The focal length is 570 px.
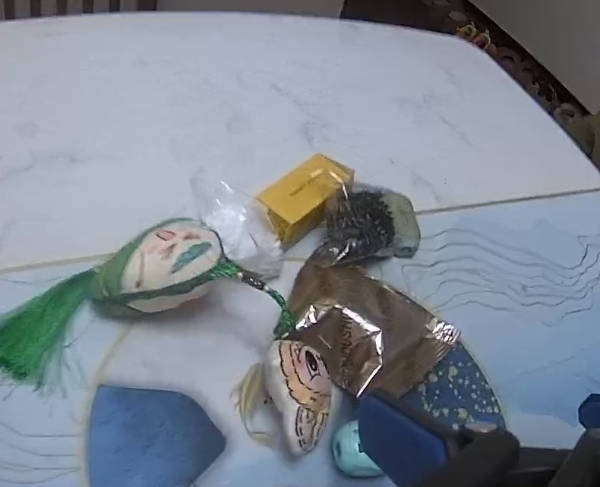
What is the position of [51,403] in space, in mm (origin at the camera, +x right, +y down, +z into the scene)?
(-121, 80, 254)

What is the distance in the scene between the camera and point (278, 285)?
0.343 meters

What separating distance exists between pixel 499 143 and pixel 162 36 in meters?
0.340

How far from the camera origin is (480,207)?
45.2cm

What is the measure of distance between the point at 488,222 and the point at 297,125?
0.570 feet

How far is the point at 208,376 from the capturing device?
29.1 cm

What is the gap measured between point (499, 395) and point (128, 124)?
321mm

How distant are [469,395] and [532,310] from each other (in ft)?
0.337

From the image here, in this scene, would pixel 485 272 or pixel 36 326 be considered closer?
pixel 36 326

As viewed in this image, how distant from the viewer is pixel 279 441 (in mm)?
278

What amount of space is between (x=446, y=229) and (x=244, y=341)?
192 mm

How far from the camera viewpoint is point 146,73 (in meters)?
0.453

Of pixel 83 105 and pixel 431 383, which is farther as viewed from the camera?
pixel 83 105

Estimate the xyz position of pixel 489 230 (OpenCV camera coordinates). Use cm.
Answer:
(15.3, -1.1, 43.7)

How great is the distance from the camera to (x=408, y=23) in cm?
246.2

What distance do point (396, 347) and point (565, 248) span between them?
9.85 inches

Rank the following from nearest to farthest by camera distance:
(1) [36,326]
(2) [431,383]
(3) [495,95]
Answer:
(1) [36,326]
(2) [431,383]
(3) [495,95]

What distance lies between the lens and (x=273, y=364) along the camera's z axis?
0.261 m

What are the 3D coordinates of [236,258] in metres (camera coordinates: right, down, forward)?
(-0.036, 0.008, 0.317)

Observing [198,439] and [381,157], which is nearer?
[198,439]

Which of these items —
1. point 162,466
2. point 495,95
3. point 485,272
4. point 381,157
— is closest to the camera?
point 162,466

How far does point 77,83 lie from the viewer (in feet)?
1.386

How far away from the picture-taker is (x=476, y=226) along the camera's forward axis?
0.436m
